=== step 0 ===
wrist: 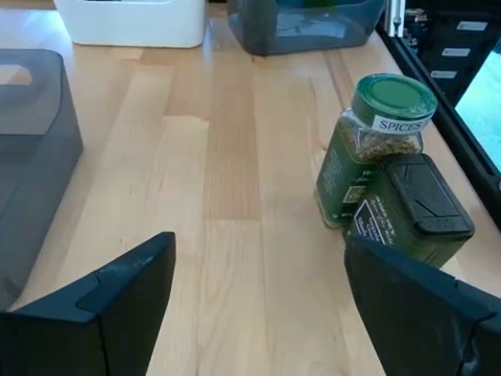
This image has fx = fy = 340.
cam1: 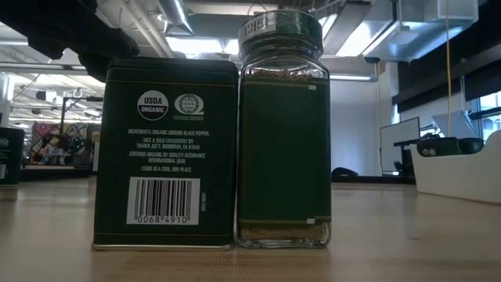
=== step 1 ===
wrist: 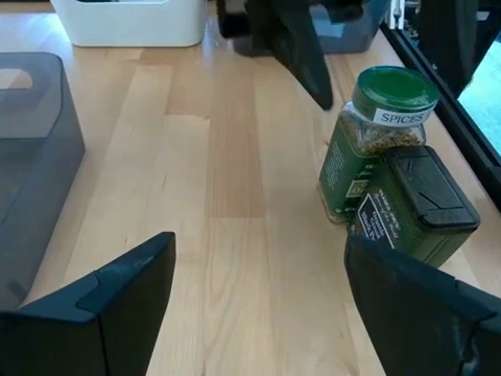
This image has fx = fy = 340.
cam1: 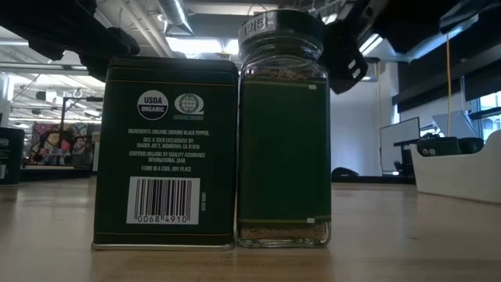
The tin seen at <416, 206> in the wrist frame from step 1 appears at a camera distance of 0.178 m.
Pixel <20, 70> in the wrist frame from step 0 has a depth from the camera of 0.274 m.
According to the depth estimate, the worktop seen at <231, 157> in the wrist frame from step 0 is 0.316 m from the camera.
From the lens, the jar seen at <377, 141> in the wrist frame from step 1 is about 0.205 m away.
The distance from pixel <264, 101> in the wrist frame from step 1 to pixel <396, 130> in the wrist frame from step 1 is 0.198 m.
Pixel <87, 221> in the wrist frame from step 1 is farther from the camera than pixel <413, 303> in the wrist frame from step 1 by 0.182 m.
